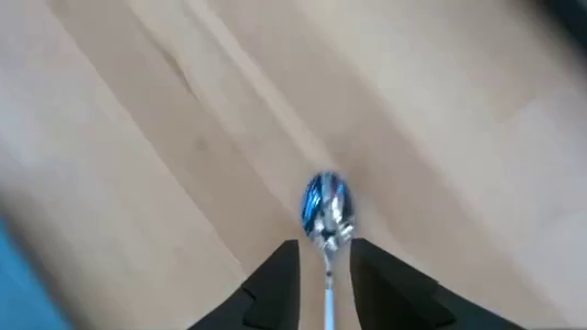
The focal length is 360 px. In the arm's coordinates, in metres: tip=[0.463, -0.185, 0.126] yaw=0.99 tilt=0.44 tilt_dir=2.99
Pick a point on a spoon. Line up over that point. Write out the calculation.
Spoon: at (327, 216)
Spot straight below the gripper: (343, 233)
Error right in the picture ≈ -0.010 m
Error up in the picture ≈ 0.011 m
Picture right, in the arm's axes = (cos(yaw), sin(yaw)) = (cos(0.99), sin(0.99)) = (0.549, 0.836)
Picture up, in the arm's axes = (-sin(yaw), cos(yaw)) = (-0.836, 0.549)
Move = error right × picture right + error up × picture up = -0.010 × (0.549, 0.836) + 0.011 × (-0.836, 0.549) = (-0.015, -0.002) m
New position = tip + move = (0.463, -0.185) + (-0.015, -0.002) = (0.448, -0.187) m
Distance to move = √((-0.015)² + (-0.002)²) = 0.015 m
Lined up already (within 0.02 m)? 0.015 < 0.02, so yes
